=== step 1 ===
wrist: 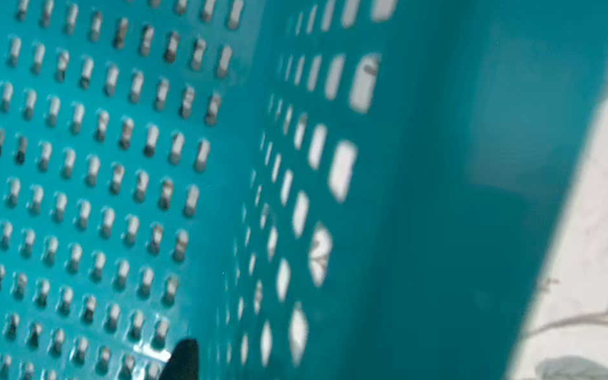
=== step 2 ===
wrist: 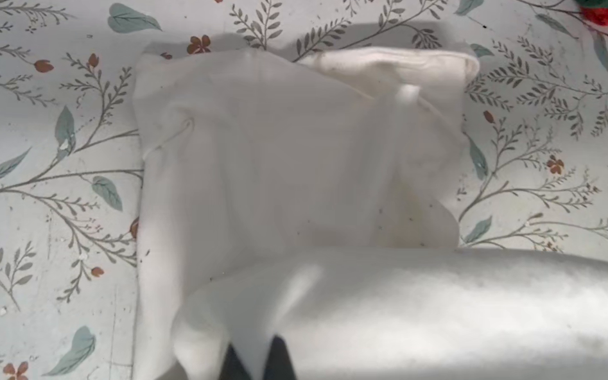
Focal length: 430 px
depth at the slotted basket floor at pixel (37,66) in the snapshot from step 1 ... 13.8 centimetres
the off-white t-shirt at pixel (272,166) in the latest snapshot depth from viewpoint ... 25.2 centimetres
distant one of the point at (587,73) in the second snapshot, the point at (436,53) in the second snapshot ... The point at (587,73) in the second snapshot
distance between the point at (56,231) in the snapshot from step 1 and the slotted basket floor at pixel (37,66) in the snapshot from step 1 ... 5.6 centimetres
